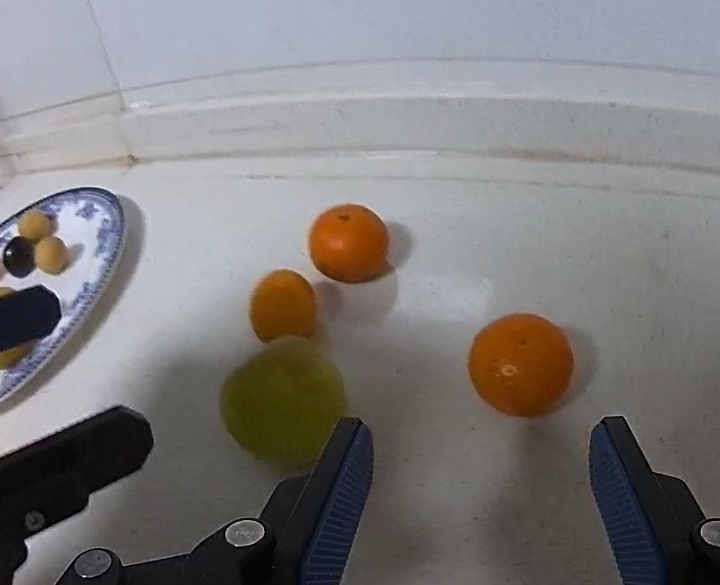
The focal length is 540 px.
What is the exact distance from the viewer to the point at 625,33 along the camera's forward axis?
261 millimetres

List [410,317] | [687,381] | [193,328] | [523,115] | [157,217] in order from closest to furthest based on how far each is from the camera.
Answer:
1. [687,381]
2. [410,317]
3. [193,328]
4. [523,115]
5. [157,217]

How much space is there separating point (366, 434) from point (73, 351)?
0.25 meters

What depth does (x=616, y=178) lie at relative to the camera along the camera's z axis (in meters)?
0.30

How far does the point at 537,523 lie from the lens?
174mm

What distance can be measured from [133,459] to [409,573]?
0.344 ft

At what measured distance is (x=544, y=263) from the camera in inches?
10.34

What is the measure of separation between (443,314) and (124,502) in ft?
0.57

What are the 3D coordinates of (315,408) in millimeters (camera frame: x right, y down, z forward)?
(-17, 40, 188)

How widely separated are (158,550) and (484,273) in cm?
20.2

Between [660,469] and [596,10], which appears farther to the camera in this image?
[596,10]

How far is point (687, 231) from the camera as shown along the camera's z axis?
25.6 cm

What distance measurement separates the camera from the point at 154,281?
1.041ft

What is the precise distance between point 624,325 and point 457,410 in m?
0.09

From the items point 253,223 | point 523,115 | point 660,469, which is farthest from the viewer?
point 253,223

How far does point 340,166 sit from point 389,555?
0.26 metres

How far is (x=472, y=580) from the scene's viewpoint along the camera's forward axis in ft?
0.54

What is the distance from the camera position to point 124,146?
1.437ft

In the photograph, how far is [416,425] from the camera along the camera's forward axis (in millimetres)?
214

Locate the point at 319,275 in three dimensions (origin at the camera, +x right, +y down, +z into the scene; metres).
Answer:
(-0.022, -0.009, 0.289)

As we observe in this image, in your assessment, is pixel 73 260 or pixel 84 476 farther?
pixel 73 260

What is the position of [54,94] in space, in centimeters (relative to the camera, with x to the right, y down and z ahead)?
(-30.5, -18.2, 43.7)

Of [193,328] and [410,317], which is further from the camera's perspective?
[193,328]
